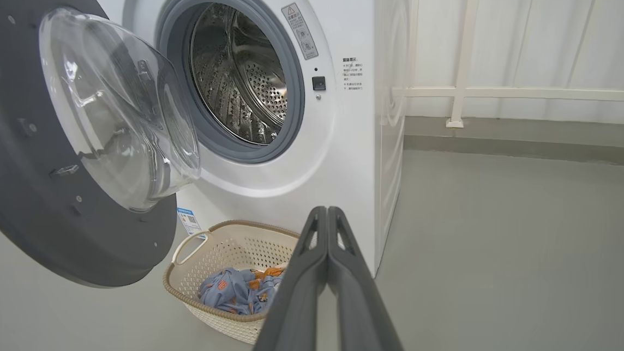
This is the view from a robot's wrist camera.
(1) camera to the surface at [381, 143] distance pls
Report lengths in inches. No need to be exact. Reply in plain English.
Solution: Somewhere near 18 in.
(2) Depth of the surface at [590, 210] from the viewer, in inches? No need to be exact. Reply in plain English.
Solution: The camera is 27 in from the surface at [590, 210].
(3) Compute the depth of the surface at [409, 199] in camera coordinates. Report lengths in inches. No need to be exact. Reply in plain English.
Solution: Estimated at 33 in.
